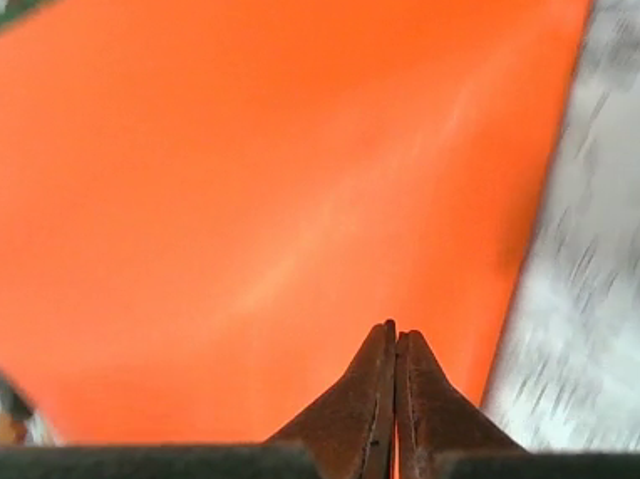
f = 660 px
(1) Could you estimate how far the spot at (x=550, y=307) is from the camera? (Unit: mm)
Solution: 151mm from the camera.
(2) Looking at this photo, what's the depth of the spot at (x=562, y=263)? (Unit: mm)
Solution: It's roughly 147mm from the lens.
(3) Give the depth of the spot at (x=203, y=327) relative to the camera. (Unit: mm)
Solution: Maybe 210mm.
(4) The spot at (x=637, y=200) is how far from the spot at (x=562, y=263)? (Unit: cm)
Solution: roughly 2.5cm
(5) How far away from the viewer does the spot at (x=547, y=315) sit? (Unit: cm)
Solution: The depth is 15.3cm.
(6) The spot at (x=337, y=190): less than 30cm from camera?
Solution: yes
